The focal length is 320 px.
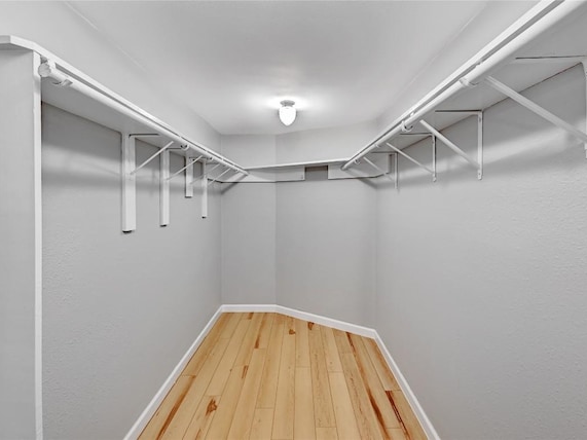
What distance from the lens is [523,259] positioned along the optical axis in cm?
107

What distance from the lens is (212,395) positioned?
2.15 meters

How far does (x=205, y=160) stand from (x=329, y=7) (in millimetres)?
1837

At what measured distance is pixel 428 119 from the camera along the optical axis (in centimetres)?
146

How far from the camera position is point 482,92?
1.07m

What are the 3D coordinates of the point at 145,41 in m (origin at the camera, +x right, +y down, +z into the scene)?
(-0.70, -0.85, 1.50)

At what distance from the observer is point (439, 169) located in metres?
1.73

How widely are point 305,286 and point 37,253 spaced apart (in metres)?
2.93

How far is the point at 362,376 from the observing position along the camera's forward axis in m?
2.37

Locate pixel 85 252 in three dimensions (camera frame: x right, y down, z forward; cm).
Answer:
(-88, 14, 135)

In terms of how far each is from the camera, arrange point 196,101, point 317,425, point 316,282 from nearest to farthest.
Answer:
point 317,425 → point 196,101 → point 316,282

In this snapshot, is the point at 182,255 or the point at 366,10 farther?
the point at 182,255

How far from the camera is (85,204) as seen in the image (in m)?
1.36

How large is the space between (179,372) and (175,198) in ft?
4.31

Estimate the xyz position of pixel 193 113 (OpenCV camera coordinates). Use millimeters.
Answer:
(-849, -906, 2690)

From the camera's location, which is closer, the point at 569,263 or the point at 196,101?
the point at 569,263

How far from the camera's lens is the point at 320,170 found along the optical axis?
3360 millimetres

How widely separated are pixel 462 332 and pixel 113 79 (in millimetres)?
2023

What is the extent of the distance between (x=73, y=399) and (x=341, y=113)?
8.41 ft

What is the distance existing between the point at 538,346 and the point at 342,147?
8.10 ft

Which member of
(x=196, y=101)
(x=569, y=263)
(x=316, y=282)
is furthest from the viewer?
(x=316, y=282)

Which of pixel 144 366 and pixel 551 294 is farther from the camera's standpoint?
pixel 144 366

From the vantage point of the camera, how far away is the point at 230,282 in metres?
3.76
